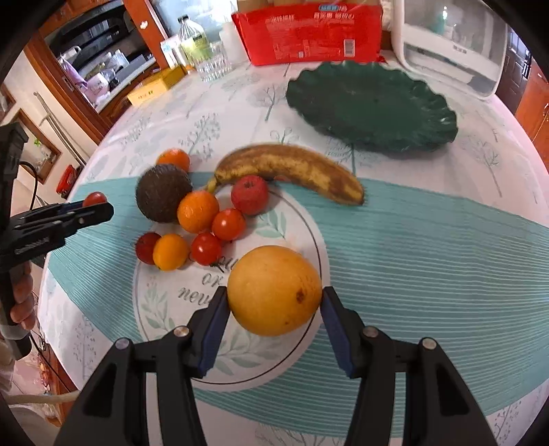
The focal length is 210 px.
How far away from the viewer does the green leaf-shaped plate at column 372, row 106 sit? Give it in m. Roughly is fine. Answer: Maybe 0.22 meters.
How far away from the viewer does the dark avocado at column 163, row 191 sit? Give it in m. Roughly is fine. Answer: Maybe 0.17 meters.
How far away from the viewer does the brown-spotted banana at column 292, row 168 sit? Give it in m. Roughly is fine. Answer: Maybe 0.17 meters.
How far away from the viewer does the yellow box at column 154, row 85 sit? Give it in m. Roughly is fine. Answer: Maybe 0.41 meters.
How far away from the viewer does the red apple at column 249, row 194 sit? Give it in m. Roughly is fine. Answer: Maybe 0.17 meters.
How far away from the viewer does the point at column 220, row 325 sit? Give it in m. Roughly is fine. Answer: Maybe 0.09 meters.
